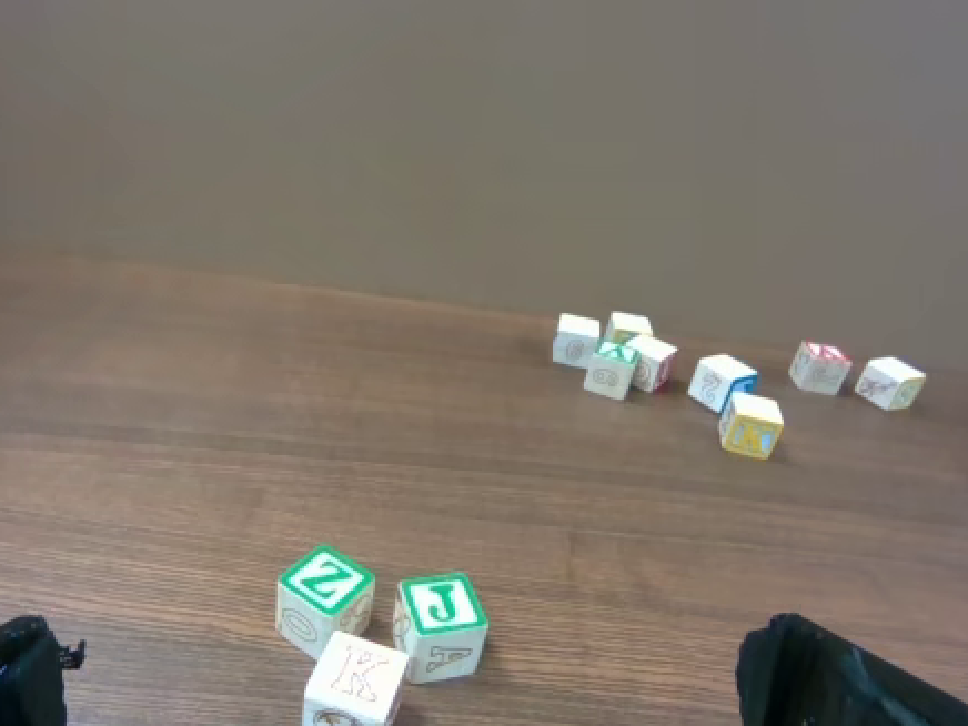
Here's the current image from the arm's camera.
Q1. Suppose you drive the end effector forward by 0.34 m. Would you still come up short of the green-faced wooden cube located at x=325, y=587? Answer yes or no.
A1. No

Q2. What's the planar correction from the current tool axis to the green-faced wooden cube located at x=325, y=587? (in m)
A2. 0.035 m left, 0.123 m down

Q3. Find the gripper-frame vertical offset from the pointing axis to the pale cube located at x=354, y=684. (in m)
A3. 0.129 m down

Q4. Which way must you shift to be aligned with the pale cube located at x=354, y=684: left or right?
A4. Left

